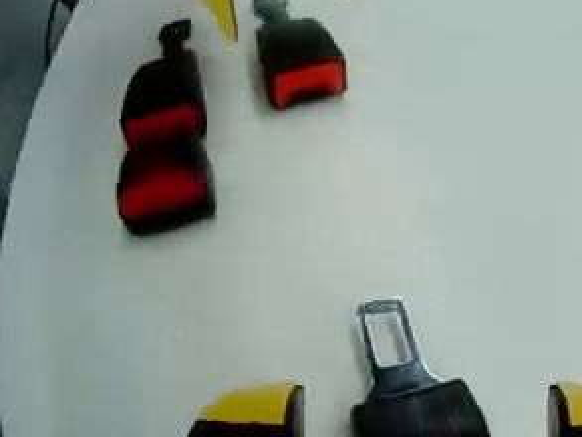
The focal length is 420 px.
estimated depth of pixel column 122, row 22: 39.0cm
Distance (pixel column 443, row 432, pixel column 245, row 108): 23.5cm
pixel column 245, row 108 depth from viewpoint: 28.8cm
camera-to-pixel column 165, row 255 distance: 22.6cm
